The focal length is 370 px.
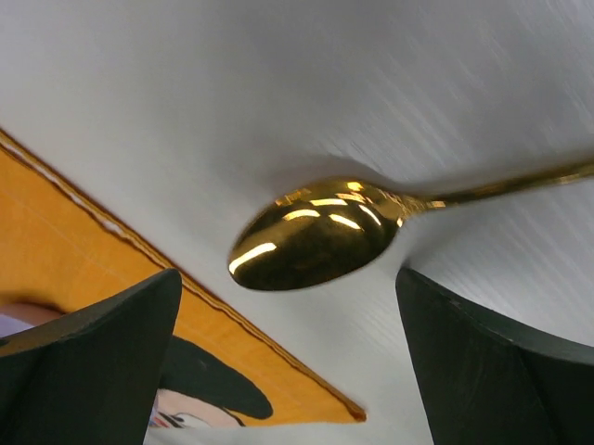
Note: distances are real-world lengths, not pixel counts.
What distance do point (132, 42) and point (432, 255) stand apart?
0.428 ft

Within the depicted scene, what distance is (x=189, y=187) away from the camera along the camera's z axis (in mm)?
160

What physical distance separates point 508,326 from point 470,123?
0.055m

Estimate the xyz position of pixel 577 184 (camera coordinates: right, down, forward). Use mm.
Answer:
(79, -11, 101)

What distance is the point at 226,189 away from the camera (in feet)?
0.501

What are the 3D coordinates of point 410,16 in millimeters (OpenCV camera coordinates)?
(28, -52, 89)

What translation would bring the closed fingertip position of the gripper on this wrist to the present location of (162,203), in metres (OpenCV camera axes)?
(-0.061, -0.031, 0.026)

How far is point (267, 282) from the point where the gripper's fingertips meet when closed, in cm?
1.0

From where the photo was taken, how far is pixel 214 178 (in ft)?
0.494

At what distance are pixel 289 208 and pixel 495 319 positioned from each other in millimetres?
71

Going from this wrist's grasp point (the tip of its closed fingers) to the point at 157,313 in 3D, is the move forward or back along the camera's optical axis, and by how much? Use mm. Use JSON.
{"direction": "back", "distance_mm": 26}

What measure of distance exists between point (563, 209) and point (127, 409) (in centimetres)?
14.0

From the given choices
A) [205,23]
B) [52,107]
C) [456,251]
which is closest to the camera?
[205,23]

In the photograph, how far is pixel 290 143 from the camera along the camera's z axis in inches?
4.96

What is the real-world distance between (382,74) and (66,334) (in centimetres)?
10.2

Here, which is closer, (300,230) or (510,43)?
(510,43)

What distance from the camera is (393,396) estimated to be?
0.222 m

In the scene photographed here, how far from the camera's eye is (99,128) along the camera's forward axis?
0.155m

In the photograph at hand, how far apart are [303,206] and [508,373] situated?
0.249 ft

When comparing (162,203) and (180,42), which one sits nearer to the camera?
(180,42)

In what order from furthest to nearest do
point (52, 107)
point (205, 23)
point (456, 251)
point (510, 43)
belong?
point (52, 107), point (456, 251), point (205, 23), point (510, 43)

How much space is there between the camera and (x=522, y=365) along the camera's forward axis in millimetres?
69

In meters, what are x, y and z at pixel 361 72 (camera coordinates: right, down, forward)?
(0.018, -0.043, 0.102)

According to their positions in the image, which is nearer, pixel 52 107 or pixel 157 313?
pixel 157 313

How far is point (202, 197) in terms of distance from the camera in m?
0.161

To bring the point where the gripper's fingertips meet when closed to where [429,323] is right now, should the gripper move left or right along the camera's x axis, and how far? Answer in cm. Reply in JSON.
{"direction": "right", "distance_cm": 4.6}

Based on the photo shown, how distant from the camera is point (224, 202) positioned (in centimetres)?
15.8
